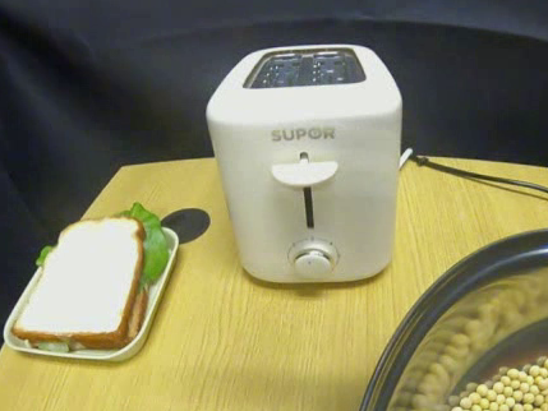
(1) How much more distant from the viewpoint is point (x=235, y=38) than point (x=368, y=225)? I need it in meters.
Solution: 0.201 m
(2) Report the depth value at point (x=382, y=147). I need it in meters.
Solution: 0.225 m
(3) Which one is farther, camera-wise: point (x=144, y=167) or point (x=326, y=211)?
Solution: point (x=144, y=167)
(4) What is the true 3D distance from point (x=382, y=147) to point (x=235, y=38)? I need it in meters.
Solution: 0.322 m
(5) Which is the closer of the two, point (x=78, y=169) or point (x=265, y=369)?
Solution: point (x=265, y=369)
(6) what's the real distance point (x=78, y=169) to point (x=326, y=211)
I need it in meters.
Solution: 0.467 m
